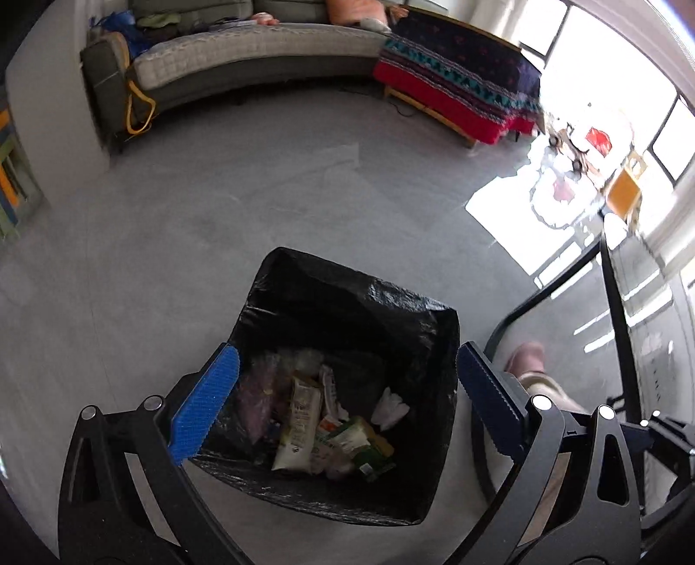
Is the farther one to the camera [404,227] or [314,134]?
[314,134]

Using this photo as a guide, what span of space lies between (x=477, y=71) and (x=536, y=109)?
2.601 feet

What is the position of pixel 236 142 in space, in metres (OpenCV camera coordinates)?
(-0.452, -0.548, 0.906)

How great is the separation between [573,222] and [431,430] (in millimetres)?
1644

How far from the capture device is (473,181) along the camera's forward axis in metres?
1.080

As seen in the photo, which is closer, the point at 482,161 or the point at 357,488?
the point at 357,488

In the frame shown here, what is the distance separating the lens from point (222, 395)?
0.093 meters

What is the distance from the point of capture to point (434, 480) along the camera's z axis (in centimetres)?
27.0

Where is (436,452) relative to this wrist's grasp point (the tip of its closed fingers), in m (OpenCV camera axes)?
(0.121, 0.204, 0.170)

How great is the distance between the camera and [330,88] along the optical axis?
4.539 feet

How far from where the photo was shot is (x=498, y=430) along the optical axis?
2.83 inches

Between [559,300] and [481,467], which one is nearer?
[481,467]

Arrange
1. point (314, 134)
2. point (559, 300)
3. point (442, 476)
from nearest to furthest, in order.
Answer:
point (442, 476) < point (559, 300) < point (314, 134)

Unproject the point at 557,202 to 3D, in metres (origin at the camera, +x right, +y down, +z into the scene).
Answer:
(1.332, -0.495, 1.280)

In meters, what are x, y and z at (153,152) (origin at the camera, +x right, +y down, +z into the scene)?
(-0.828, -0.537, 0.810)

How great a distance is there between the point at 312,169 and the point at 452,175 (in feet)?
2.032

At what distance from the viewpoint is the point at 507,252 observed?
2.822ft

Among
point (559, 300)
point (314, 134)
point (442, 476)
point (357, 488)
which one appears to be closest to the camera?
point (357, 488)

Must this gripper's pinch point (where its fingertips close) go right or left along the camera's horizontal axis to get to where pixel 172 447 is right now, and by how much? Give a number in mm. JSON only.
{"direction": "left", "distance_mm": 51}

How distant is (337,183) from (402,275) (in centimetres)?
39.1

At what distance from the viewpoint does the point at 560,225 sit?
1119 millimetres

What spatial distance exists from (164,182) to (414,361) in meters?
0.952

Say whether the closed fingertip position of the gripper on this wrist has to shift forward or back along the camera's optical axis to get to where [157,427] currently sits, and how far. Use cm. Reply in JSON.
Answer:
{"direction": "back", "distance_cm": 7.6}

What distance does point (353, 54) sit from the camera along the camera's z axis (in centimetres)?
111.0

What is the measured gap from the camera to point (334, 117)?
113.6cm

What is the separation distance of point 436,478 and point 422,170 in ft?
3.460

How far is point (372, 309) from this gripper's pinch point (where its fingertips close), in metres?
0.266
